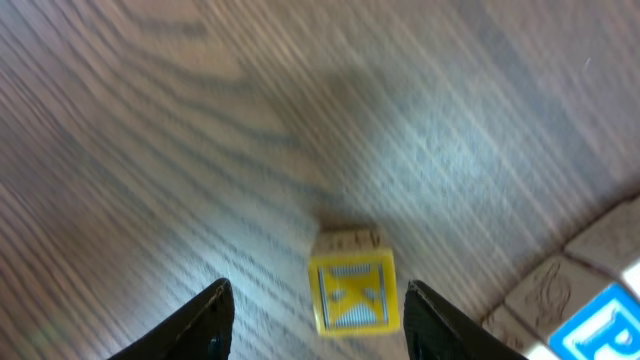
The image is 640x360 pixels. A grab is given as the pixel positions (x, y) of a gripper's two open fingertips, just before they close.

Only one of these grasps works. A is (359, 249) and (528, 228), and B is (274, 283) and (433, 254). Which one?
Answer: B

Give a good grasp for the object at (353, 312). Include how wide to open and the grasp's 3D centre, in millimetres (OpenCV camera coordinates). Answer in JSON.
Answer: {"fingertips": [[290, 273], [416, 269]], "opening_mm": 53, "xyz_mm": [15, 39, 136]}

